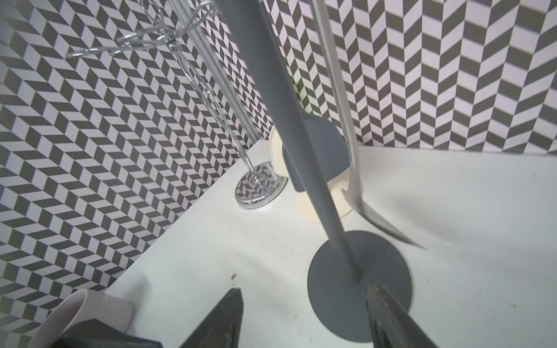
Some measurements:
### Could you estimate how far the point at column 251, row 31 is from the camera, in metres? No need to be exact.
Its depth is about 0.10 m.

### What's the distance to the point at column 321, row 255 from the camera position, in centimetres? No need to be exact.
Close to 31 cm.

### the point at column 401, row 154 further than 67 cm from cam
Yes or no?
No.

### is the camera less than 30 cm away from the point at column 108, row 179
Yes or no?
No.

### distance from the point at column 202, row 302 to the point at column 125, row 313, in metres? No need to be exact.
Estimated: 0.17 m.

